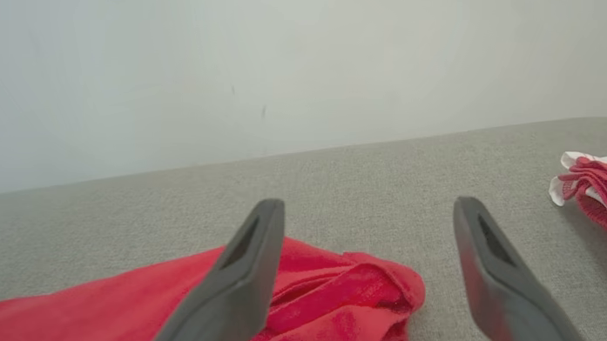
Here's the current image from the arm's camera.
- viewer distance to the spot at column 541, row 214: 26.7 cm
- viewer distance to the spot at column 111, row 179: 45.9 cm
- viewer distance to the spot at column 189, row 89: 58.2 cm
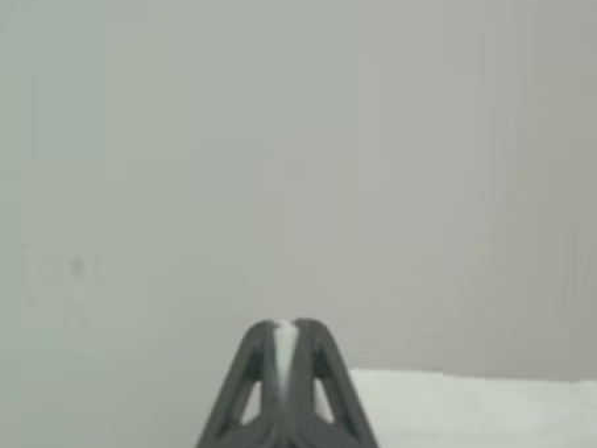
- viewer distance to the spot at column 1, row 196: 34.7 cm
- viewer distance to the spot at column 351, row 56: 43.1 cm
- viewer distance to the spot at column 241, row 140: 40.5 cm
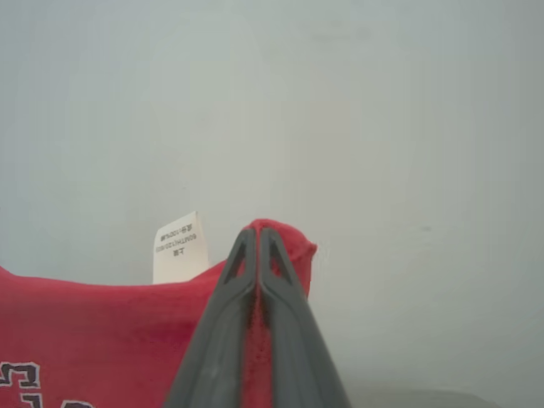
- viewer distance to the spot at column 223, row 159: 50.4 cm
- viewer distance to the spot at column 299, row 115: 47.6 cm
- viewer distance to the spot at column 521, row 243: 43.6 cm
